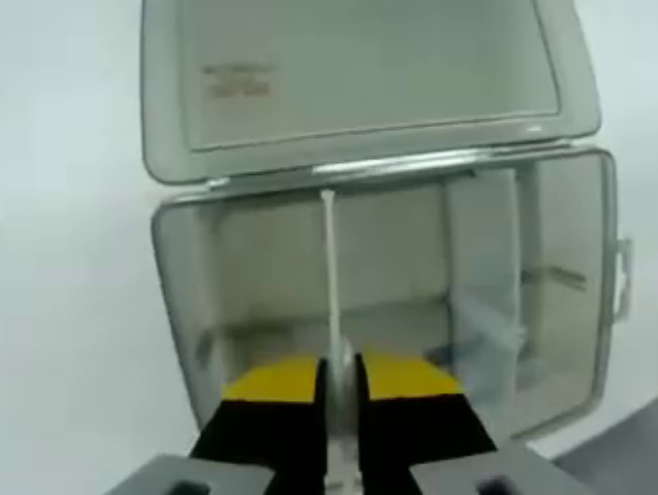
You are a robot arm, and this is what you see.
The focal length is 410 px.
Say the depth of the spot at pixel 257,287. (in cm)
16.7 centimetres, roughly.

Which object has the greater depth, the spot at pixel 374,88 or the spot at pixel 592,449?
The spot at pixel 592,449 is the more distant one.

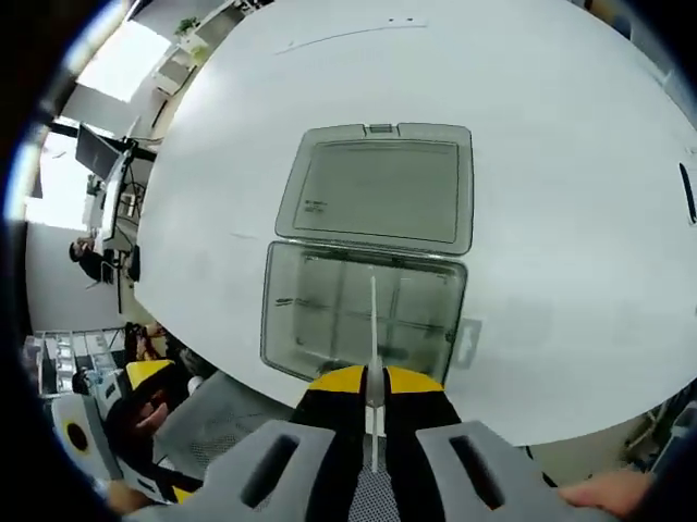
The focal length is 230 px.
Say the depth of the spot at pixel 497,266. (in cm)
17.9 centimetres, roughly.

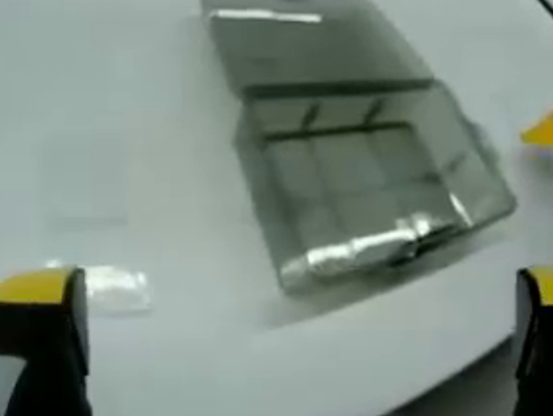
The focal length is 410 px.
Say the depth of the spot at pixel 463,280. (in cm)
26.5 centimetres, roughly.

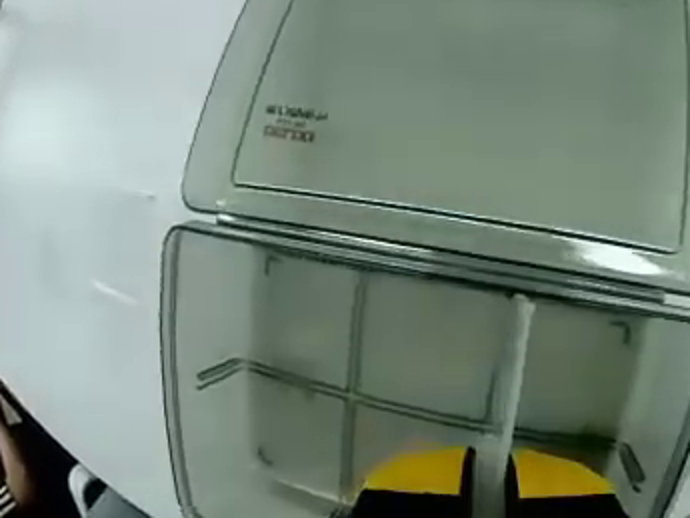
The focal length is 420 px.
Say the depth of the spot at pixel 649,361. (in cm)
11.3 centimetres, roughly.

